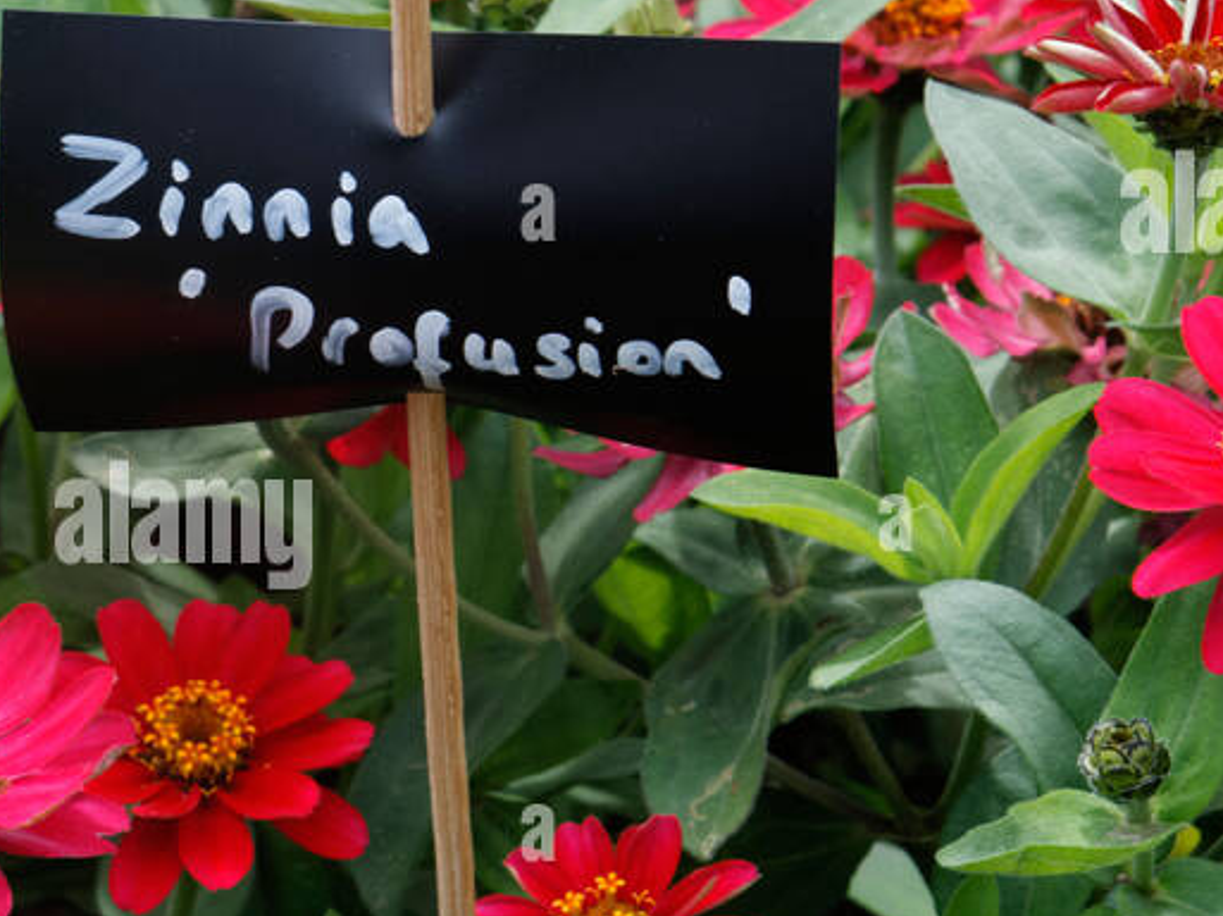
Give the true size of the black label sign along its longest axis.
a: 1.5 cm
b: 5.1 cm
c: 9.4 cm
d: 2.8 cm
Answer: c
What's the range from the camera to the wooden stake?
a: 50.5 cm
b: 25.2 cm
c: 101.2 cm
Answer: a
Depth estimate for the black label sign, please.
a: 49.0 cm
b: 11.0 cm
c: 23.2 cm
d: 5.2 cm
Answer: a
